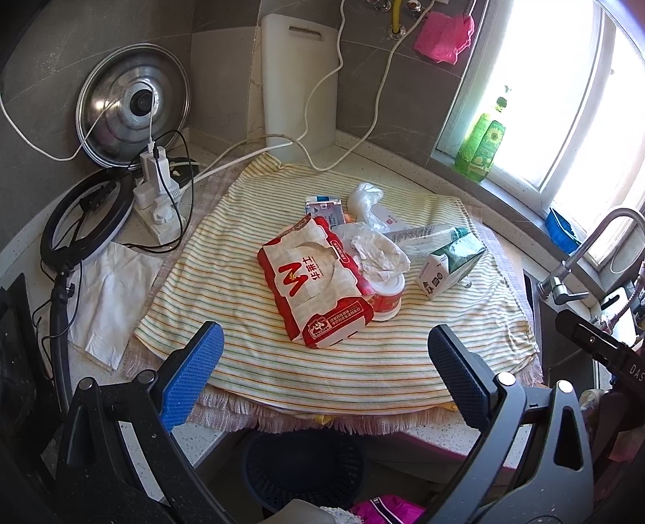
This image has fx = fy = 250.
Work out which of the pot lid at (133, 108) and pixel (487, 123) is closer to the camera.

The pot lid at (133, 108)

Quick one: depth of the striped cloth at (262, 362)? I need it in cm.

Roughly 24.7 cm

What's the camera depth reading for the white cutting board at (298, 81)? I need it in cm.

Roughly 45.0 cm

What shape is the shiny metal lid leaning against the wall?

It is round.

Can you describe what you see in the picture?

A corner kitchen counter by a window is covered with a striped cloth holding a crumpled red and white paper bag, tissues and small packages, with a metal lid, power cords and a sink around it.

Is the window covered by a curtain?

No, the window is uncovered.

